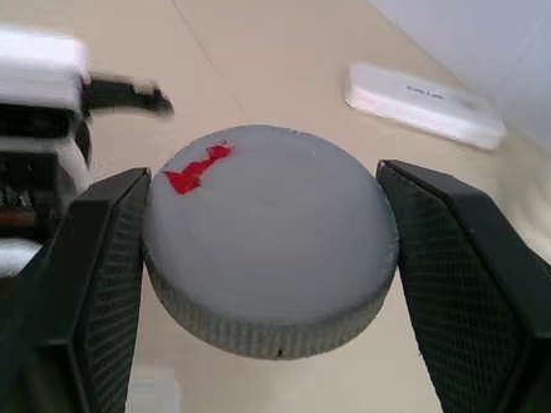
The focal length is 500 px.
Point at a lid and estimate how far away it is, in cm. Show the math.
Location: (267, 234)
Opposite edges: (144, 224), (397, 263)
Span in the image = √((397 − 144)² + (263 − 224)²) = 256 px
Physical span ≈ 4.6 cm
Depth = focal length × physical span ÷ span in the image = 500 × 4.6 ÷ 256 = 9.0 cm
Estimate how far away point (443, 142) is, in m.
0.622
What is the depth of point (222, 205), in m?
0.093
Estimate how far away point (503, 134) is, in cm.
62.7
